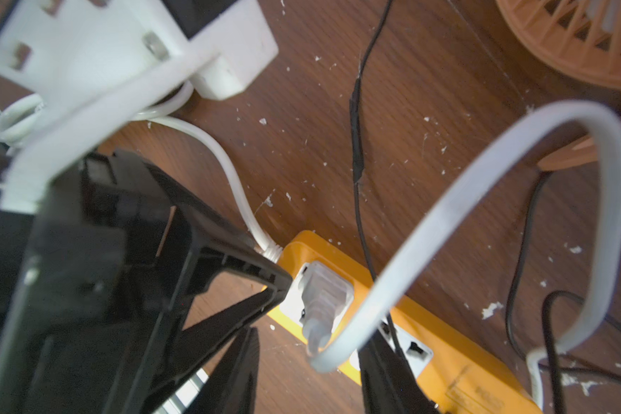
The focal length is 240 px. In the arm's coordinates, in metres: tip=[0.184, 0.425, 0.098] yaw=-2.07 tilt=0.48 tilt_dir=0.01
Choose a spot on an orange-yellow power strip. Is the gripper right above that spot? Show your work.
Orange-yellow power strip: pixel (466, 380)
Spot straight below the gripper: (297, 338)
Error right in the picture: about 0.079 m
Error up in the picture: about -0.037 m
Picture right, in the arm's axes = (cos(yaw), sin(yaw)) = (cos(-2.07), sin(-2.07)) = (-0.479, -0.878)
Picture up, in the arm's axes = (-sin(yaw), cos(yaw)) = (0.878, -0.479)
Move = error right * picture right + error up * picture up = 0.079 * (-0.479, -0.878) + (-0.037) * (0.878, -0.479) = (-0.070, -0.052) m
Goal = tip + move = (0.184, 0.425) + (-0.070, -0.052) = (0.114, 0.373) m
Length of the move = sqrt((-0.070)^2 + (-0.052)^2) = 0.087 m
Lined up (within 0.02 m)? 0.087 >= 0.02, so no
